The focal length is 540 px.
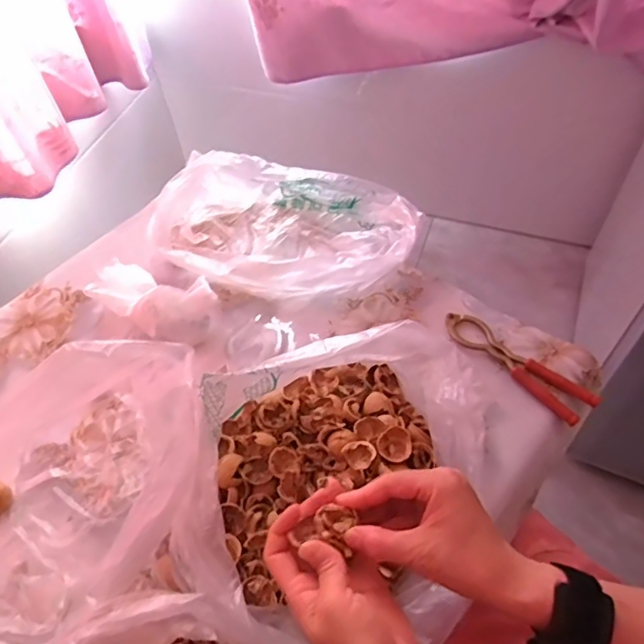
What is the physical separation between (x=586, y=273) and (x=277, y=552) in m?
1.244

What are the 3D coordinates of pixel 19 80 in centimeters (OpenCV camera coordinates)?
(-53.8, -43.0, 95.3)

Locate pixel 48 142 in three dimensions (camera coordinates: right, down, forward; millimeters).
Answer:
(-527, -345, 1030)

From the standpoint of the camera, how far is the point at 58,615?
0.412 meters

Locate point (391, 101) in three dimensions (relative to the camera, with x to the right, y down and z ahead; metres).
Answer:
(0.176, -0.560, 1.358)

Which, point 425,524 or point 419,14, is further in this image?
point 419,14

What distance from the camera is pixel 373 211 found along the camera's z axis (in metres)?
0.708

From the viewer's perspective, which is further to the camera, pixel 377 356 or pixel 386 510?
pixel 377 356

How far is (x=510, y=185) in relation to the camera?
1.332 metres

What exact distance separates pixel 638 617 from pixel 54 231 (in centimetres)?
149.2

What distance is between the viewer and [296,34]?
114.8 cm

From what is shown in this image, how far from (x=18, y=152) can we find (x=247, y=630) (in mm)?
913

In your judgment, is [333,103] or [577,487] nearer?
[577,487]

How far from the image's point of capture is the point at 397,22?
3.570 ft

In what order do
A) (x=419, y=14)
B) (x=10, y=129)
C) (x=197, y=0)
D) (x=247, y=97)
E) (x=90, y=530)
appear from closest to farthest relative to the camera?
(x=90, y=530), (x=10, y=129), (x=419, y=14), (x=197, y=0), (x=247, y=97)

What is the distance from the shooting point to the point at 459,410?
0.454 m

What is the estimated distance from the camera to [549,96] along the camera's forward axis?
3.687 ft

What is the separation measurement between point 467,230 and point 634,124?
460 millimetres

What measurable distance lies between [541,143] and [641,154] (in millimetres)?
204

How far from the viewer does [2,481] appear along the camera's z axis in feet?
1.764

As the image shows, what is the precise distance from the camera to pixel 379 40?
44.56 inches

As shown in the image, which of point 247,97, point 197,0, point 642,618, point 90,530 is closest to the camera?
point 642,618

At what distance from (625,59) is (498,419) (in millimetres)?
850
